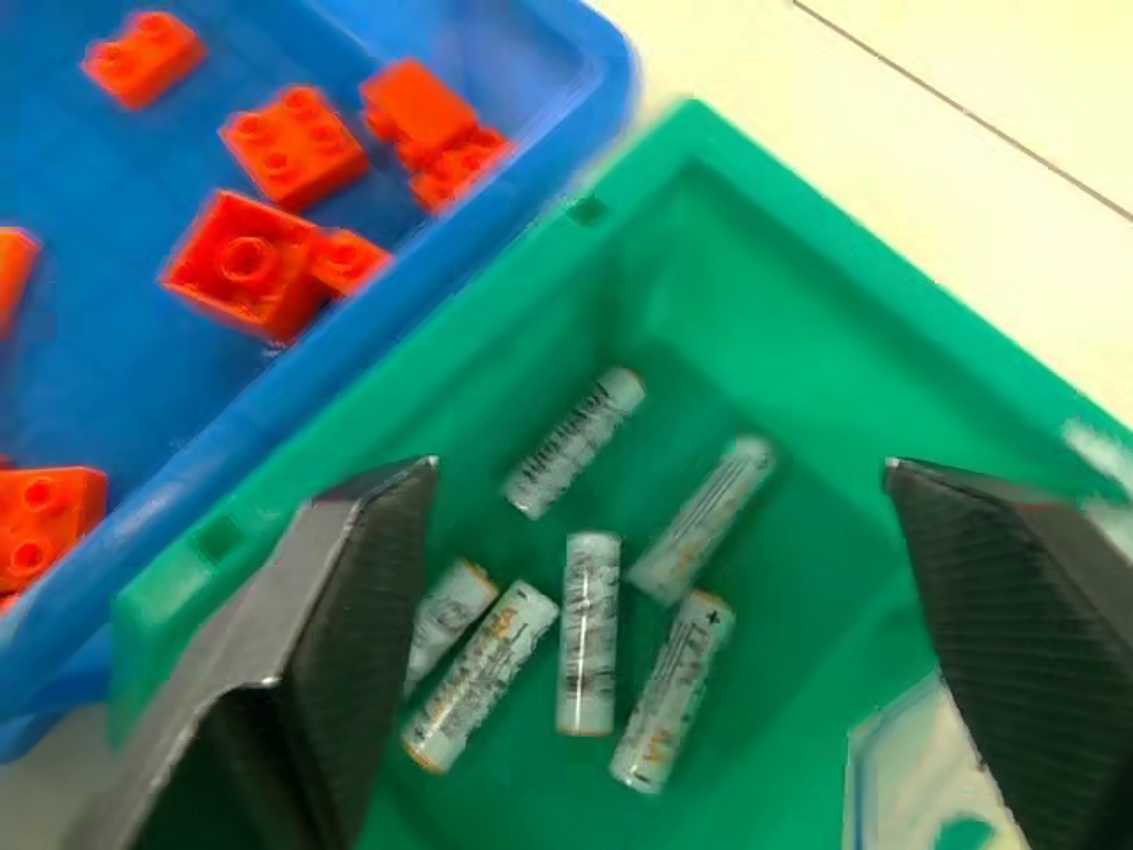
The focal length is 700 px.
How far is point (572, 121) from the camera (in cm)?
16.6
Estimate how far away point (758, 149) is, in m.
0.14
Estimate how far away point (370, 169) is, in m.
0.22
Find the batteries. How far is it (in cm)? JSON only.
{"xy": [588, 627], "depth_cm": 18.1}
